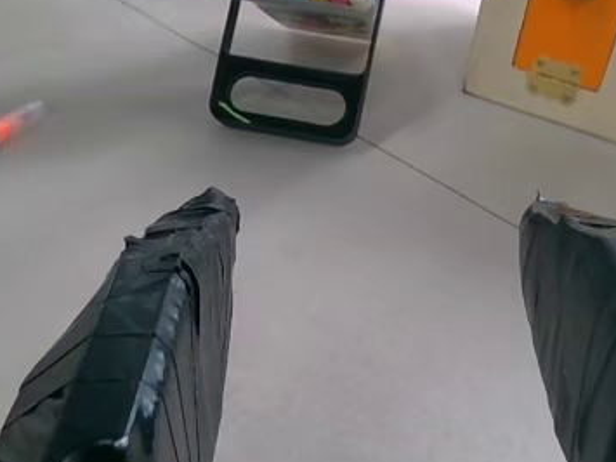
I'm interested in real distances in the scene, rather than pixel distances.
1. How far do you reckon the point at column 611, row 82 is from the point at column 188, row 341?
About 14 inches.
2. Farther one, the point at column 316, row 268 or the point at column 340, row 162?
The point at column 340, row 162.
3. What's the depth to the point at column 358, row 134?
About 15 inches.
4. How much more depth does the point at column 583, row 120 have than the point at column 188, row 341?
About 12 inches.
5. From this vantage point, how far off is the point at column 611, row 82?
About 14 inches.
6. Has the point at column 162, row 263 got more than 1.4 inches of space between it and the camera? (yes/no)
Yes.
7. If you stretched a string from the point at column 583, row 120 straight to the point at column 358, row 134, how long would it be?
About 5 inches.
